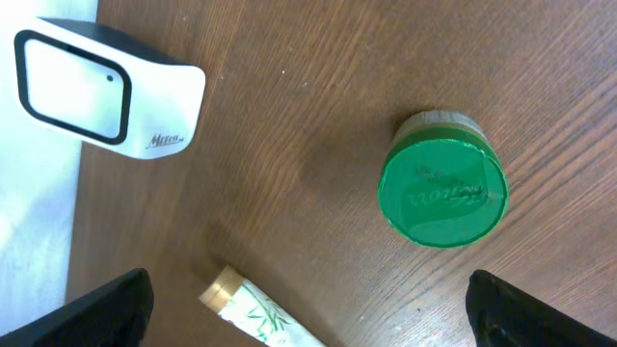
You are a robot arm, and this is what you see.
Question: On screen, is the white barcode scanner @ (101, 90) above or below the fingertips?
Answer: The white barcode scanner @ (101, 90) appears above the fingertips in the camera image.

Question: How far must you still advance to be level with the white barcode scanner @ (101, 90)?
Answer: Around 17.6cm to go.

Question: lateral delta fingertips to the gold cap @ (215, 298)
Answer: 9.5cm left.

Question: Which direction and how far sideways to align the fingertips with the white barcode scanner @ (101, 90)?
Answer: Probably 16.2cm left.

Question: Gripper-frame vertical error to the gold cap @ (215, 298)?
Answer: You'd move 18.3cm down.

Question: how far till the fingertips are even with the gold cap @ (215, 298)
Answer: Approx. 17.0cm.

